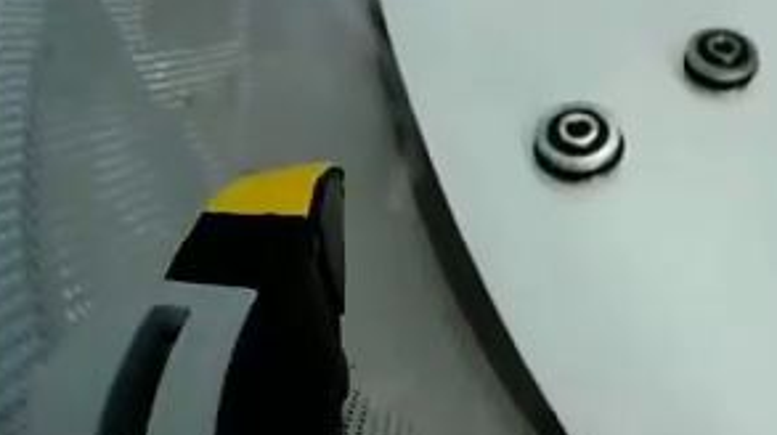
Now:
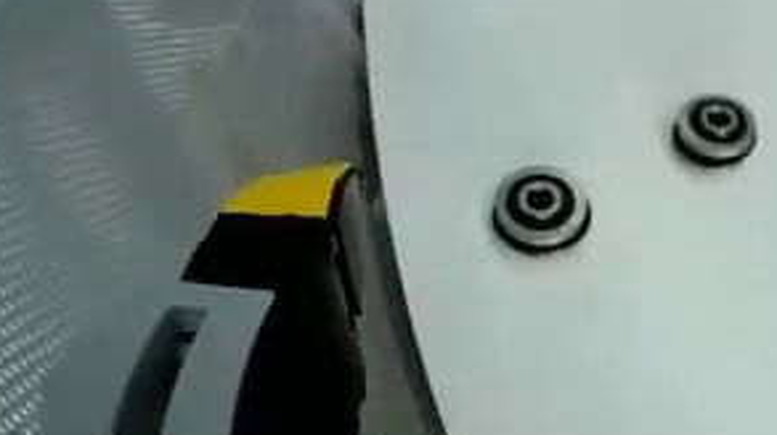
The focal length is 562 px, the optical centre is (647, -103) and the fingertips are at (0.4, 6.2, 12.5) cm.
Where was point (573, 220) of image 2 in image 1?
[609, 146]
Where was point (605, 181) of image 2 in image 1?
[631, 109]
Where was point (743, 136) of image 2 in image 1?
[747, 61]
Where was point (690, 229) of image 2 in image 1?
[712, 148]
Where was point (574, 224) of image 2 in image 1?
[610, 149]
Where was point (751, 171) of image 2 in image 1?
[758, 92]
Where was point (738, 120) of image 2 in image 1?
[741, 47]
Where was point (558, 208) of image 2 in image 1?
[594, 136]
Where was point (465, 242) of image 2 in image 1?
[512, 174]
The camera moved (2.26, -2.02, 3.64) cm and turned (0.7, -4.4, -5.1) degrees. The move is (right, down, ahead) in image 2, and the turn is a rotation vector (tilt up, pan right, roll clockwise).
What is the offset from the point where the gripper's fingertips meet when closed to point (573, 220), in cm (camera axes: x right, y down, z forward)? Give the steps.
Match in image 1: (609, 146)
Lens distortion: too large to triangulate
Estimated depth: about 21.3 cm
Right of the camera: about -3.2 cm
Down from the camera: about 14.0 cm
From the fingertips = (right, down, depth) - fingertips = (-3.2, 14.0, 21.3) - (0.4, 6.2, 12.5) = (-3.6, 7.8, 8.8) cm
Between the fingers? no
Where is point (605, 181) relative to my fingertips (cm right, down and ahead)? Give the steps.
Match in image 1: (631, 109)
Lens distortion: too large to triangulate
Estimated depth: about 24.9 cm
Right of the camera: about -2.0 cm
Down from the camera: about 13.9 cm
From the fingertips = (right, down, depth) - fingertips = (-2.0, 13.9, 24.9) - (0.4, 6.2, 12.5) = (-2.4, 7.7, 12.4) cm
Between the fingers? no
